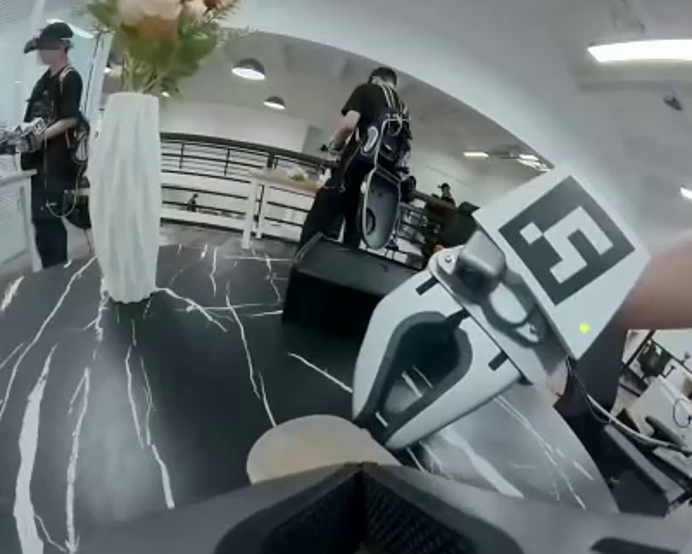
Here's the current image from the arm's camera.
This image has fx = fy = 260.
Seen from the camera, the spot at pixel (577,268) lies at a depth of 4.1 in.
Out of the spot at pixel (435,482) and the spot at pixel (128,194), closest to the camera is the spot at pixel (435,482).
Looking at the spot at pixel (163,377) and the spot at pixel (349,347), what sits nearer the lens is the spot at pixel (163,377).
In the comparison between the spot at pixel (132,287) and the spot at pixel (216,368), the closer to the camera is the spot at pixel (216,368).
